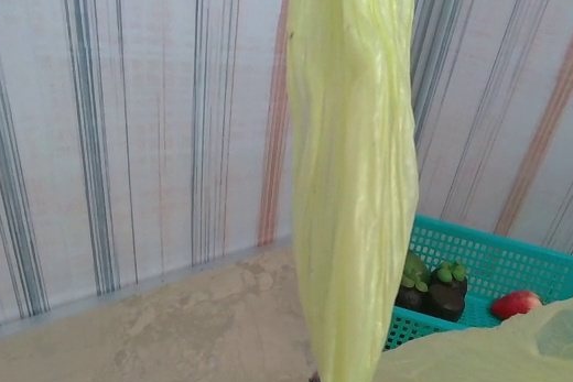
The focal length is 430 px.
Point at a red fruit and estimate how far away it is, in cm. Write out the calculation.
Pixel: (519, 302)
Opposite edges: (491, 313), (537, 295)
Span in the image = sqrt((537 - 491)**2 + (313 - 295)**2) = 49 px
True span ~ 7.1 cm
Distance from the camera = focal length * true span / span in the image = 430 * 7.1 / 49 = 62.3 cm
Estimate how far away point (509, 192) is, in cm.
74.6
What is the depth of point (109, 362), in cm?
45.7
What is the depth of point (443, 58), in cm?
76.9
